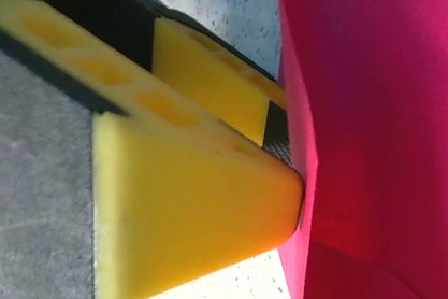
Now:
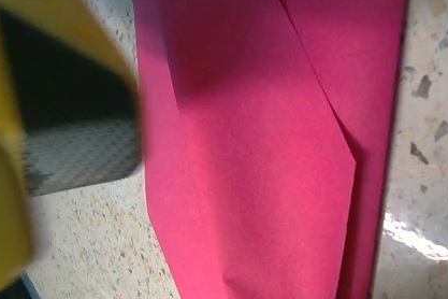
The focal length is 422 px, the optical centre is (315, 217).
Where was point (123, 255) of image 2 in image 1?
hidden
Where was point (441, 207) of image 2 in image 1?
out of view
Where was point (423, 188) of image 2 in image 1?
out of view
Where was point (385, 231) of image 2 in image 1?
out of view
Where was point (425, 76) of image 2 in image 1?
out of view
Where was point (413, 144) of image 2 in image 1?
out of view
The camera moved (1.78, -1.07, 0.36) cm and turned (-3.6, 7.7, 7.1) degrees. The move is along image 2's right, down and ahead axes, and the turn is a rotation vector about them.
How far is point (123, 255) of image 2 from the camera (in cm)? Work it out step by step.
Match in image 1: hidden, so can't triangulate
Depth ≈ 17.5 cm
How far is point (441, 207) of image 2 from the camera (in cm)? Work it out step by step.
Match in image 1: out of view, so can't triangulate
Depth ≈ 6.7 cm
